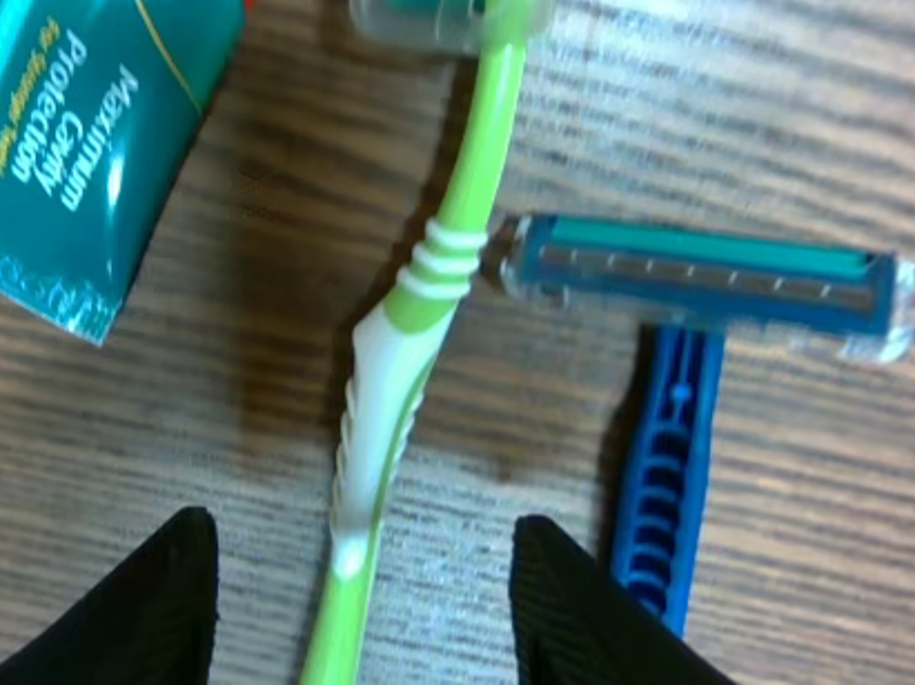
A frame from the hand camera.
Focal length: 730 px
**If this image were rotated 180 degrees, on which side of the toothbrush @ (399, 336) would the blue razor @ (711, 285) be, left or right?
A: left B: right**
A: left

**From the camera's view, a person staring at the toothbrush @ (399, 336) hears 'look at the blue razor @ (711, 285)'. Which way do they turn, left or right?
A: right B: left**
A: right

